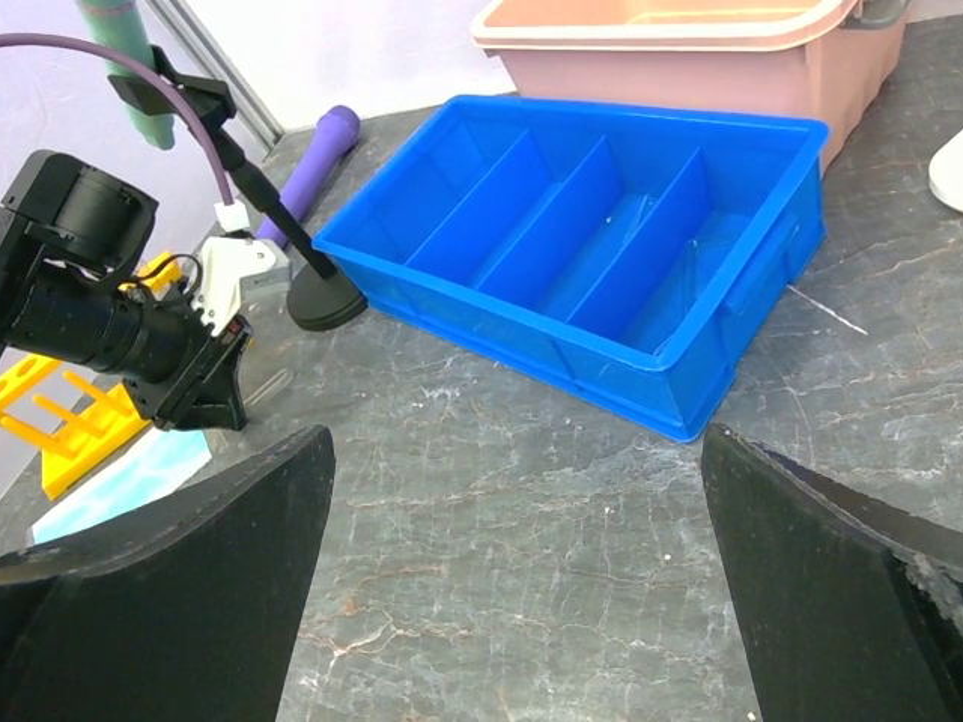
- I need to know whether the blue divided tray at (586, 236) is less than 70 cm from the hand's fingertips.
- yes
